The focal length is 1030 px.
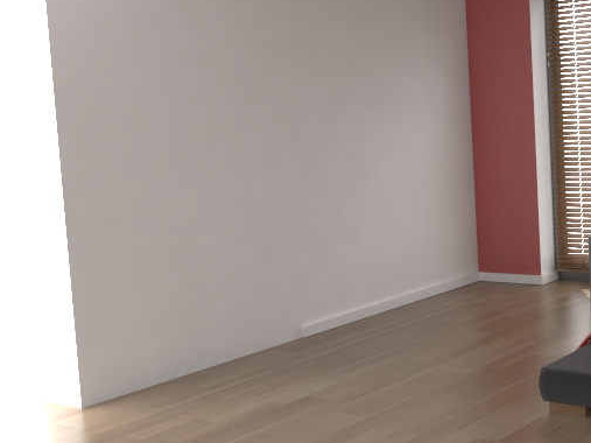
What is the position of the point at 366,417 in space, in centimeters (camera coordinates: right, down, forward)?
(29, 81, 427)

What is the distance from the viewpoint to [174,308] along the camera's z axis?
5.16m

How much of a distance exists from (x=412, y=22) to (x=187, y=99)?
6.63ft

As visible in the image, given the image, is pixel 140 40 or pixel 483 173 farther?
pixel 483 173

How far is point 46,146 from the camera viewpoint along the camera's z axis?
469 cm

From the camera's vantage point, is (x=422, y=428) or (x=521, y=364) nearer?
(x=422, y=428)

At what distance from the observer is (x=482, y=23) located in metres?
6.99

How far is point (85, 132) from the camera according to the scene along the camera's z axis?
15.5ft

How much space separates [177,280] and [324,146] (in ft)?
4.32

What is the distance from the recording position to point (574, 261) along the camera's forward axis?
22.8 feet

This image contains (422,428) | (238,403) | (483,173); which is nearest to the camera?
(422,428)

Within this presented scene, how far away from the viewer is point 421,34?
21.9 ft

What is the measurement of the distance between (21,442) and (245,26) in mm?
2395

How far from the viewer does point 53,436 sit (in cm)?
438

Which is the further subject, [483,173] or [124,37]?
[483,173]

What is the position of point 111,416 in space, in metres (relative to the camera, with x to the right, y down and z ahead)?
(-0.80, 0.85, 4.59)

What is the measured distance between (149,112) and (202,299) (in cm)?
98

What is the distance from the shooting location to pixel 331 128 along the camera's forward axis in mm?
6019

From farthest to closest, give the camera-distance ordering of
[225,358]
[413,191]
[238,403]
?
[413,191] → [225,358] → [238,403]

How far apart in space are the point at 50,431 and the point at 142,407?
0.43m

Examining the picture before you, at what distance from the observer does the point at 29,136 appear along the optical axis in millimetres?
4769

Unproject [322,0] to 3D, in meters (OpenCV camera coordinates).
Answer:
(0.16, -1.27, 5.93)

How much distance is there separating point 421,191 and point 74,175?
2703 mm
